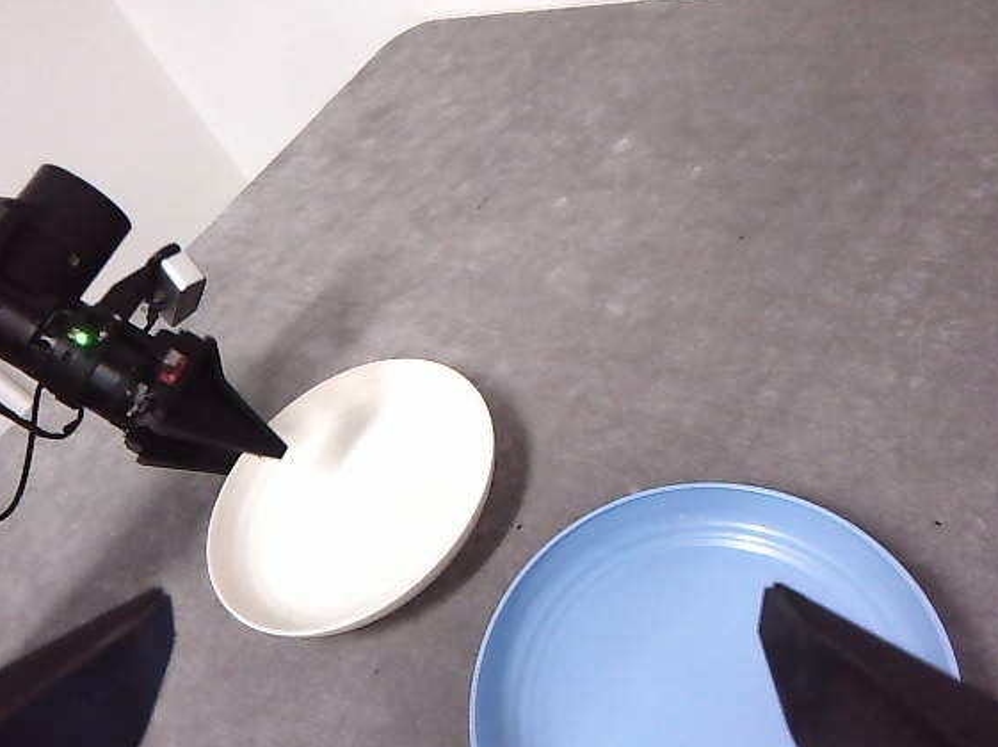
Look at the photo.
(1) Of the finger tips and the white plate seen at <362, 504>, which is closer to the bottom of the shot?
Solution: the finger tips
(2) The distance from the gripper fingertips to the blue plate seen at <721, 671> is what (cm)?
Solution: approximately 27 cm
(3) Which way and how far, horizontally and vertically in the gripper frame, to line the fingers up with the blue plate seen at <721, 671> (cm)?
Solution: 11 cm right, 16 cm down
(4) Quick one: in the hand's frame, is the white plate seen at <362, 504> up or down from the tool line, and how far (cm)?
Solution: 16 cm down
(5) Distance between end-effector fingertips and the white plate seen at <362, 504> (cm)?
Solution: approximately 39 cm
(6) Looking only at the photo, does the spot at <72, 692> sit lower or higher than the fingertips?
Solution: lower
